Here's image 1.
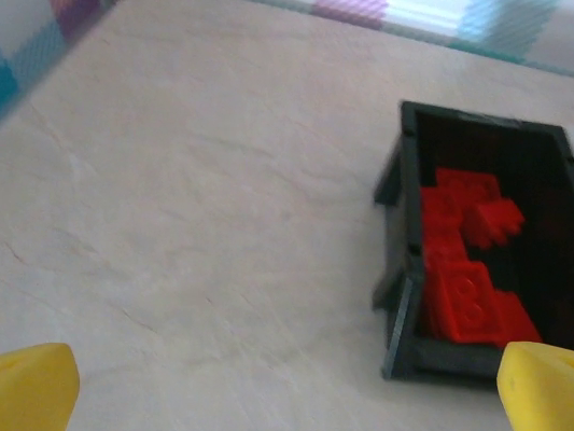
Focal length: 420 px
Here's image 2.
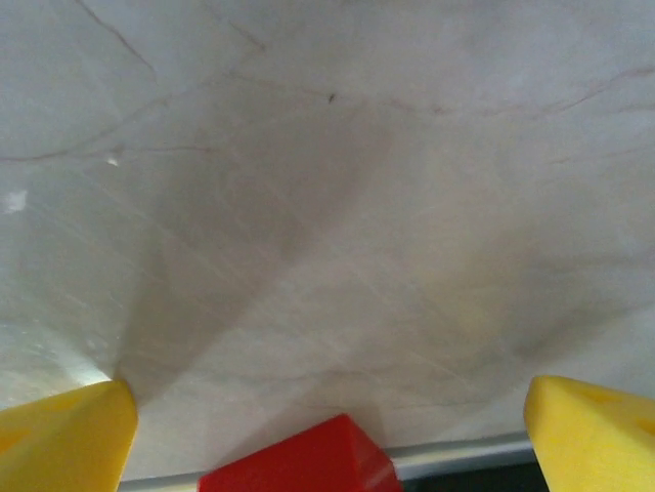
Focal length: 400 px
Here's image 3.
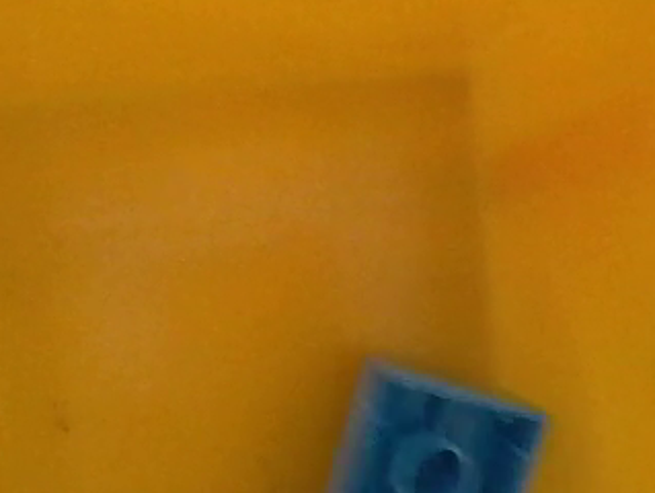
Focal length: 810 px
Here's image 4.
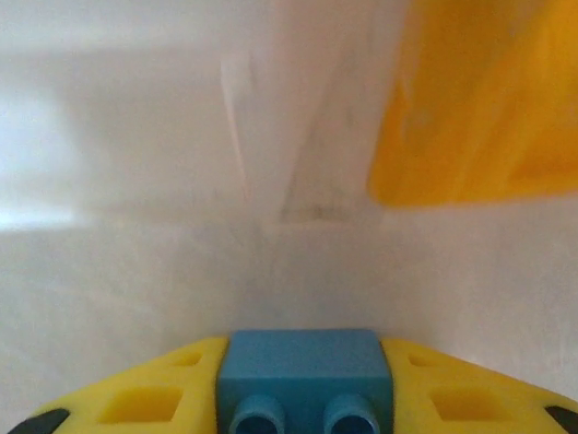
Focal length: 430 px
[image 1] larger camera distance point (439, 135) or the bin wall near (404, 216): point (439, 135)
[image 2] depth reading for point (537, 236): 0.080 meters
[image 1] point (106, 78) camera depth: 0.398 meters
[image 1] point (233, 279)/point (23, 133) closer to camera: point (233, 279)
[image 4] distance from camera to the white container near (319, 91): 0.086 meters
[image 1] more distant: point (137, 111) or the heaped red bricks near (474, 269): point (137, 111)
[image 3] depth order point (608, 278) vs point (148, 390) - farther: point (148, 390)
